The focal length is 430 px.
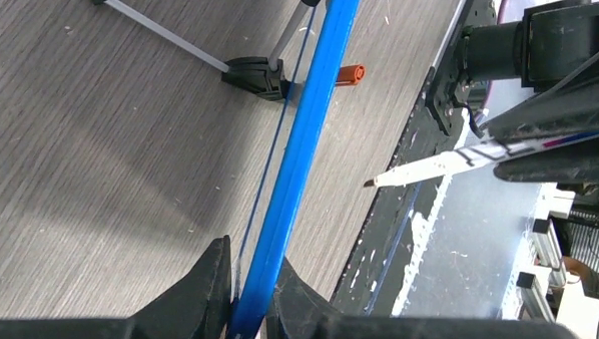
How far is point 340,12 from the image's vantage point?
0.091 m

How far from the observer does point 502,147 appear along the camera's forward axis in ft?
0.592

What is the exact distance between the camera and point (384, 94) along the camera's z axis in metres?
0.441

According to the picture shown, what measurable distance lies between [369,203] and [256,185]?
155 mm

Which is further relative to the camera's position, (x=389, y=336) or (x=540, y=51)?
(x=540, y=51)

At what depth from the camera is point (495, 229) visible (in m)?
0.708

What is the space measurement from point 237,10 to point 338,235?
21.2 cm

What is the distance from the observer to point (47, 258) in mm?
207

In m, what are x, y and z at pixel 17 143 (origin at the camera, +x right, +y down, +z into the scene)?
(-0.136, -0.013, 0.194)

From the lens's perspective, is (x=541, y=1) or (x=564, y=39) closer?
(x=564, y=39)

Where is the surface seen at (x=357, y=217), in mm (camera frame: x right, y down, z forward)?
(54, 46, 421)

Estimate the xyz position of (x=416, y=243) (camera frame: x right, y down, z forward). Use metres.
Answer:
(0.132, 0.085, 0.511)

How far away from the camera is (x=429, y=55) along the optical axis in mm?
507

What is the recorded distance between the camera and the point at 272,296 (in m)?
0.092

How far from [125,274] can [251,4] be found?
19.8cm

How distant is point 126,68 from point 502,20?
1.914 ft

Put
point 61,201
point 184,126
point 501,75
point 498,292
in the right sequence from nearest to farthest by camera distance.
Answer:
point 61,201 → point 184,126 → point 501,75 → point 498,292

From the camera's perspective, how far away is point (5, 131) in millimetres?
190

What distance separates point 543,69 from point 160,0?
39.6 cm

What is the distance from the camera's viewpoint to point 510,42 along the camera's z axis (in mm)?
505

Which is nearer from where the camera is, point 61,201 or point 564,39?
point 61,201

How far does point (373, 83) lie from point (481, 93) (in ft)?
0.757

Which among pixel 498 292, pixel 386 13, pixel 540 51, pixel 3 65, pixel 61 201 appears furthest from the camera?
pixel 498 292
